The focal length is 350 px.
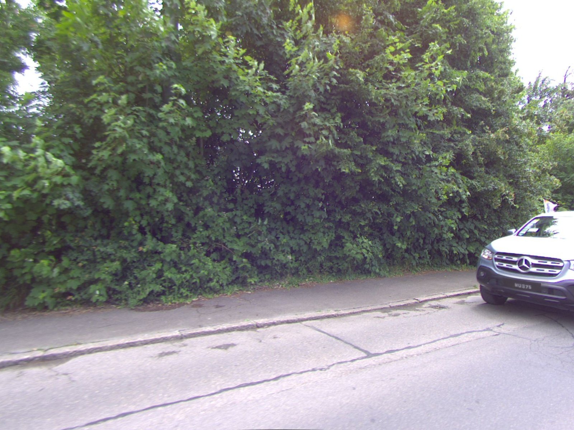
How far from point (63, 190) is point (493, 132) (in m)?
9.70

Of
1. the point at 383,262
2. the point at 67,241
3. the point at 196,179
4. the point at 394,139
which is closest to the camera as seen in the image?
the point at 67,241

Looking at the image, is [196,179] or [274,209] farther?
[274,209]

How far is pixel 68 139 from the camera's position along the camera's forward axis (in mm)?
4956

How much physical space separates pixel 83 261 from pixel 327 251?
495 cm

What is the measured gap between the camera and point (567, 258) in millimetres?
5655

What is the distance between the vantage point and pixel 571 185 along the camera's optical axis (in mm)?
19717

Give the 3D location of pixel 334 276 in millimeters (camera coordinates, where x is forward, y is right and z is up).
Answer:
(8088, 1080, -1364)

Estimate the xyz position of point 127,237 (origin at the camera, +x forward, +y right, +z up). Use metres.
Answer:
(5.74, -2.61, -0.35)

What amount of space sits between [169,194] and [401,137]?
4.76 metres

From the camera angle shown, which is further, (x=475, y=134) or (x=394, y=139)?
(x=475, y=134)

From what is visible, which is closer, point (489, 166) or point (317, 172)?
point (317, 172)

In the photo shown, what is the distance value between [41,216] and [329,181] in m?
5.39

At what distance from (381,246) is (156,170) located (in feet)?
20.6

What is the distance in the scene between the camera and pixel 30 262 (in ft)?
16.1

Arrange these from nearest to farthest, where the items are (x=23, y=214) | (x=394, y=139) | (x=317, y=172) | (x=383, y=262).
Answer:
(x=23, y=214), (x=317, y=172), (x=394, y=139), (x=383, y=262)

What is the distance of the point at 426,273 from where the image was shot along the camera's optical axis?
29.2ft

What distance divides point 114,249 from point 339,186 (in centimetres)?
486

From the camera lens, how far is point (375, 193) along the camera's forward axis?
32.1 feet

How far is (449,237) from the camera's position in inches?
402

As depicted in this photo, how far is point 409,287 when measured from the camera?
24.4 ft

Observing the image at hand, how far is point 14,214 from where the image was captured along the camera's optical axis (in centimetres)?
484

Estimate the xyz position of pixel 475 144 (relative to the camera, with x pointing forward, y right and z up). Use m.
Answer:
(10.08, 5.34, 1.91)
